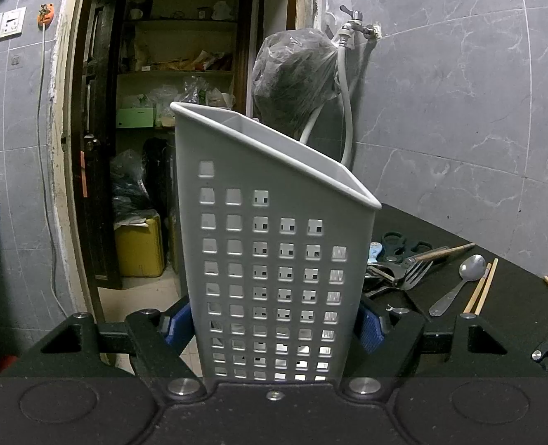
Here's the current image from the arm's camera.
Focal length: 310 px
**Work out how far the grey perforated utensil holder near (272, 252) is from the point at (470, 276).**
I'd say 367mm.

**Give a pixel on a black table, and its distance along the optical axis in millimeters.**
(519, 310), 275mm

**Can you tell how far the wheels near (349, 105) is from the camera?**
This photo doesn't show any wheels.

